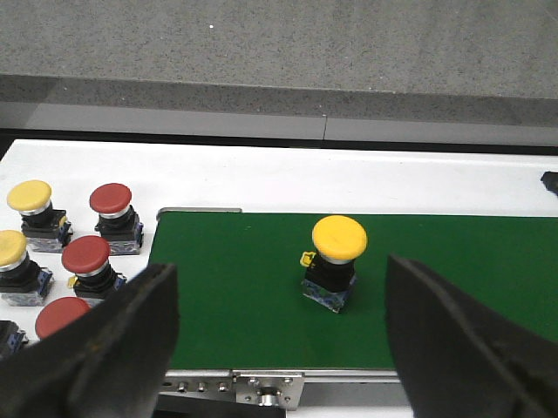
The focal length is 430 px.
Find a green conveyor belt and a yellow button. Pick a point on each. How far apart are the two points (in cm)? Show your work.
Green conveyor belt: at (247, 317), depth ≈ 33.4 cm
Yellow button: at (340, 239), depth ≈ 30.1 cm
Gap across the image ≈ 9.4 cm
Depth gap = 33.4 - 30.1 = 3.3 cm
Distance = sqrt(gap across the image^2 + depth gap^2) = sqrt(9.4^2 + 3.3^2) = 10.0 cm
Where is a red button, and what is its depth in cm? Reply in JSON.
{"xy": [63, 311], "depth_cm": 32.6}
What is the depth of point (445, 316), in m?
0.084
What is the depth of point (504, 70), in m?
0.576
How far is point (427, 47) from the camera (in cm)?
61.0
